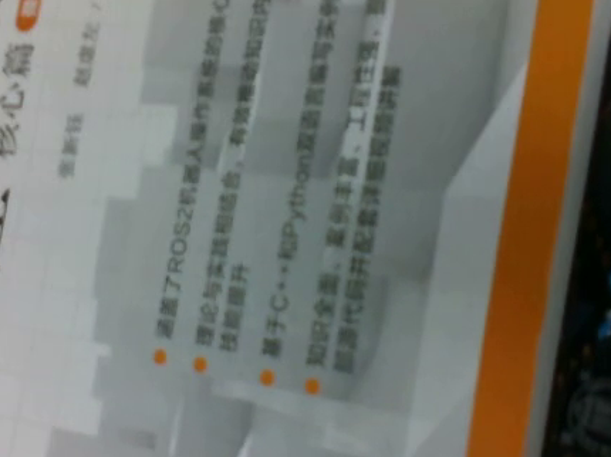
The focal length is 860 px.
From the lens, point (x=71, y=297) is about 163mm away.
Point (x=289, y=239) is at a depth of 147mm.
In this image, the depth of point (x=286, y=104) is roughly 152mm.
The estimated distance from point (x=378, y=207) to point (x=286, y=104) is 26mm.
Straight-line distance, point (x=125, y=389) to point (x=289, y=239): 42mm.
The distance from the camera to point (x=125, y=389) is 156mm.
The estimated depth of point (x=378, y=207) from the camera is 142mm.
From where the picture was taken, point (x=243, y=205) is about 152mm away.
